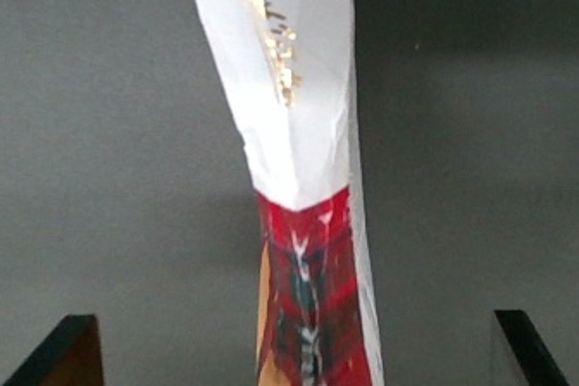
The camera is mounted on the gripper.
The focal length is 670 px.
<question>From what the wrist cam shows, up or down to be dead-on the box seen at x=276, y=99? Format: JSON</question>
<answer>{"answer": "up"}</answer>
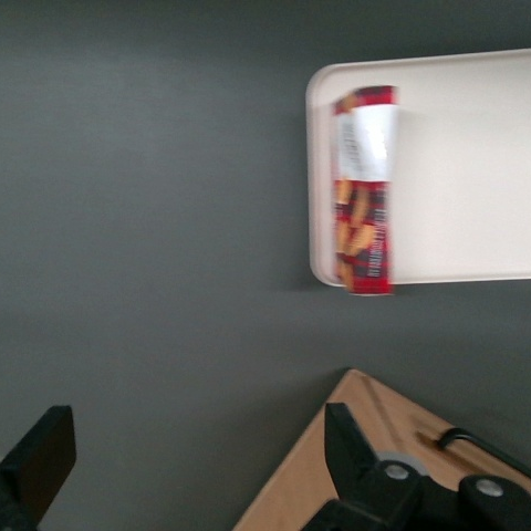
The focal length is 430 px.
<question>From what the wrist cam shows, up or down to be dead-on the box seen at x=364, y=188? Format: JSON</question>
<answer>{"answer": "up"}</answer>
